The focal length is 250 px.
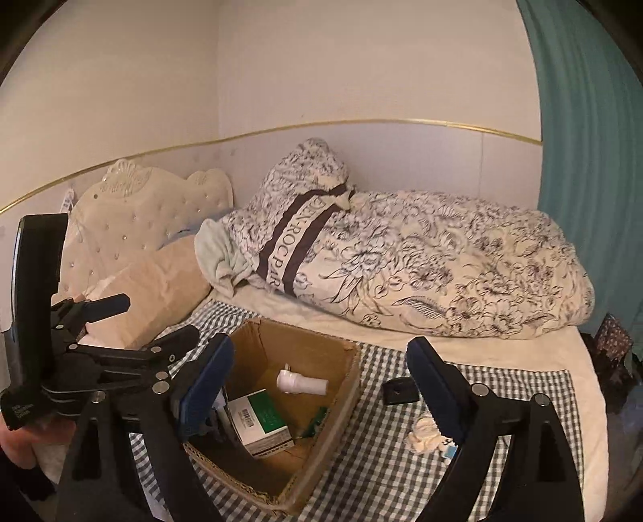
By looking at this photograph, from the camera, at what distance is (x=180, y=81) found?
44.98 inches

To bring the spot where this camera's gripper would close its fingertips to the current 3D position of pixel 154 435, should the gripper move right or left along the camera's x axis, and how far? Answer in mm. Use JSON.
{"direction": "left", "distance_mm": 55}

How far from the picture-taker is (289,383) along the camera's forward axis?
0.440 metres

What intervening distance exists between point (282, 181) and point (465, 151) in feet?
2.846

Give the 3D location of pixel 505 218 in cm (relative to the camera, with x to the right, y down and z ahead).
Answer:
(62.1, -17.3, 65.5)

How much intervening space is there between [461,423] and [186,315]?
78.5 centimetres

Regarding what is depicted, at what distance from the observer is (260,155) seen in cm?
149.6

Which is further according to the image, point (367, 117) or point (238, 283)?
point (367, 117)

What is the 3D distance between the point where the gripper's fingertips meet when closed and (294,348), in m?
0.339

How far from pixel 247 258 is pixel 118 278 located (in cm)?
48.2

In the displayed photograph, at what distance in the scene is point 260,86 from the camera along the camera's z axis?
1.272m

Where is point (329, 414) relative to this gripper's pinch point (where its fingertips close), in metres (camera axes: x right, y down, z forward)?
(0.010, 0.142, 0.141)

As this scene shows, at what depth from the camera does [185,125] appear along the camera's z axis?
132.6 cm

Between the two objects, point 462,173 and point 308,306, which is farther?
point 462,173

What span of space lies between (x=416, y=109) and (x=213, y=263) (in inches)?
44.81

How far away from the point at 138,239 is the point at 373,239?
125.4cm

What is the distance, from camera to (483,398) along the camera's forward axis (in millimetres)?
73

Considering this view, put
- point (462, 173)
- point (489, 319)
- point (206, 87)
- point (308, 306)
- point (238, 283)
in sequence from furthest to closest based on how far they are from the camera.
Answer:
point (206, 87)
point (462, 173)
point (238, 283)
point (308, 306)
point (489, 319)

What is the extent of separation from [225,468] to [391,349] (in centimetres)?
44.2

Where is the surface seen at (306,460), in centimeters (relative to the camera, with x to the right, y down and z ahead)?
(-1.6, 21.0, 21.4)

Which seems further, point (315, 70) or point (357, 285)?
point (315, 70)

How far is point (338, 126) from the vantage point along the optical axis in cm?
118.4

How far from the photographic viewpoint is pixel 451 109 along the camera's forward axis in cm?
87.4

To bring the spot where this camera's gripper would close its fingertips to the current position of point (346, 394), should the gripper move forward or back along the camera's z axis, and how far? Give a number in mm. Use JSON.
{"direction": "forward", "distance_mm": 189}

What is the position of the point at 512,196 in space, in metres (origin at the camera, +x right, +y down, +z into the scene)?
(0.933, -0.357, 0.901)

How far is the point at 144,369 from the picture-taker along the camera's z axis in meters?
0.104

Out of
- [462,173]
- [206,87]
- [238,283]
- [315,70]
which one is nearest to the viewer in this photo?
[238,283]
